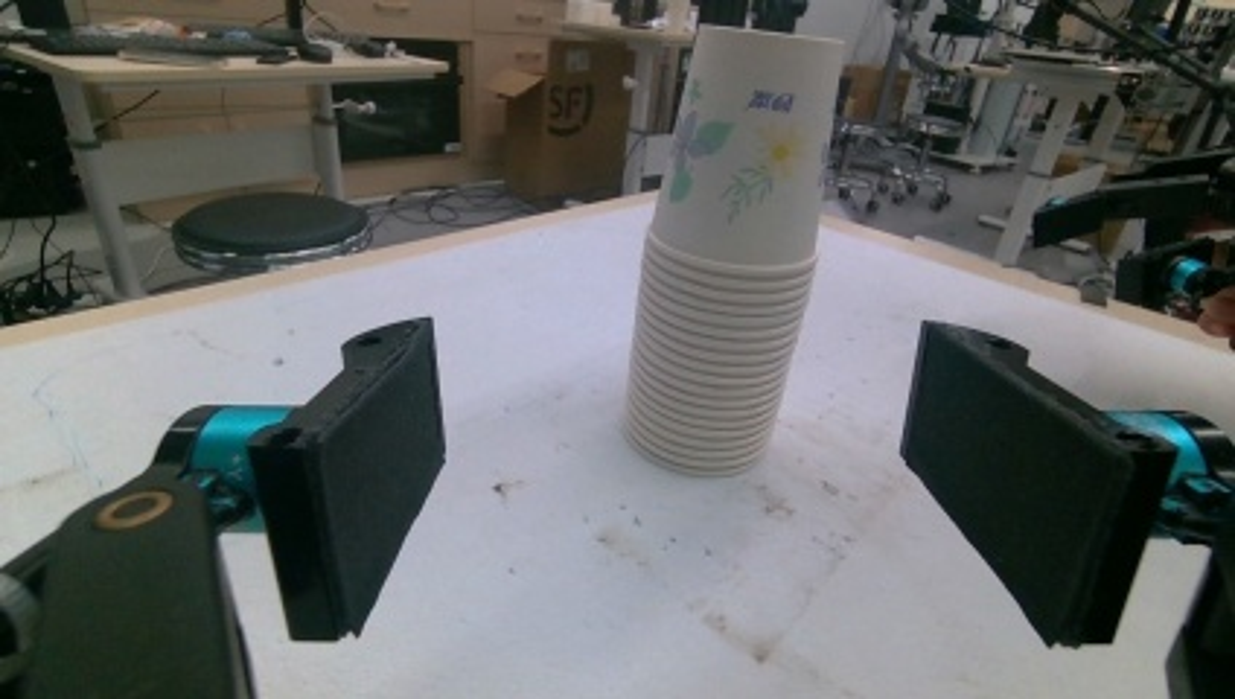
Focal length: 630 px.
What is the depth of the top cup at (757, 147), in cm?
22.8
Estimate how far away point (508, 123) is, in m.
2.727
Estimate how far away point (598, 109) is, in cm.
265.5
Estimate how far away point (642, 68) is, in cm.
223.3
